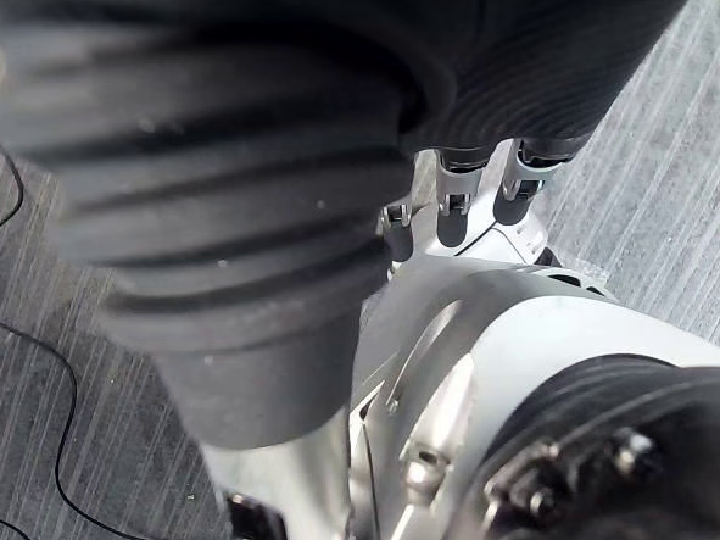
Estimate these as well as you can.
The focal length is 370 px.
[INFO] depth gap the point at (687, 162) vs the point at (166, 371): 47.1 centimetres
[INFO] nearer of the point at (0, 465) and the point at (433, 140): The point at (433, 140)
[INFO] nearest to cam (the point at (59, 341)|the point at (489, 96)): The point at (489, 96)
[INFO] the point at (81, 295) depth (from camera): 58.6 centimetres
